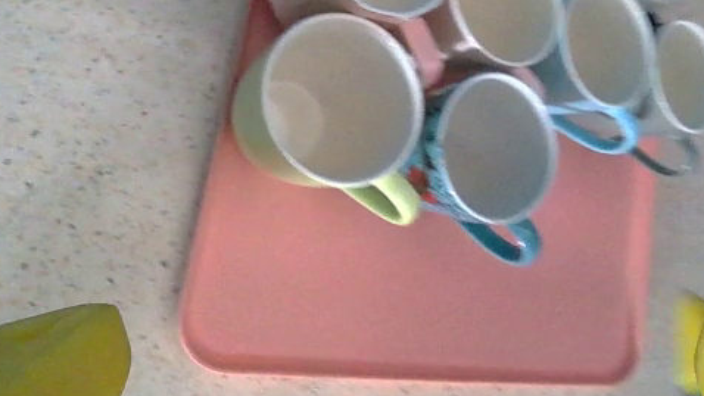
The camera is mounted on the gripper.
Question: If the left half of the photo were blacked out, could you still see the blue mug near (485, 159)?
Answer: yes

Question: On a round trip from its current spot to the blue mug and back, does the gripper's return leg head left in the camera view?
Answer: yes

